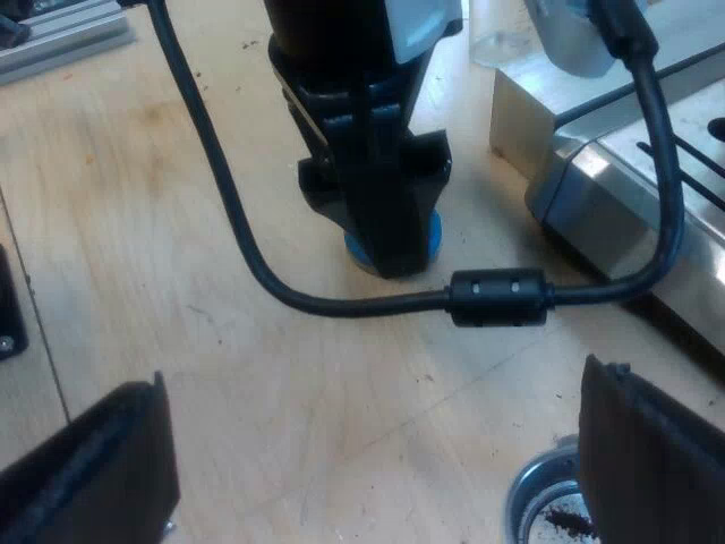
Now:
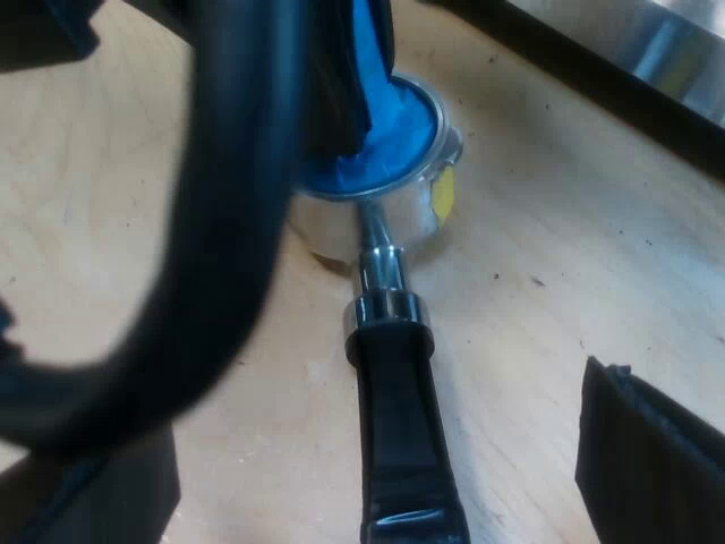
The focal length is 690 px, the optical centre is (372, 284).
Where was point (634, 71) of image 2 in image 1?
out of view
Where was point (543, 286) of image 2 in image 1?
out of view
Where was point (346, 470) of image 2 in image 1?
out of view
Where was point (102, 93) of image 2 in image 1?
[341, 377]
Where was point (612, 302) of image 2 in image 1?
out of view
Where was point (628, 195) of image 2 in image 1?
out of view
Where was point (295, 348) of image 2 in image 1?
out of view
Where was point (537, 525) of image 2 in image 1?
out of view
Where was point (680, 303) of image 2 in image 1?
out of view
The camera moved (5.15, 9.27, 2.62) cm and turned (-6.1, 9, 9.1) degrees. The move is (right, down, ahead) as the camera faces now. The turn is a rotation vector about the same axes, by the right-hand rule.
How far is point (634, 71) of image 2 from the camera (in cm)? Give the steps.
Match in image 1: out of view, so can't triangulate
Estimated depth ≈ 24.7 cm
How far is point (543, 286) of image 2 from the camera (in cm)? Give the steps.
Match in image 1: out of view, so can't triangulate
Estimated depth ≈ 22.6 cm
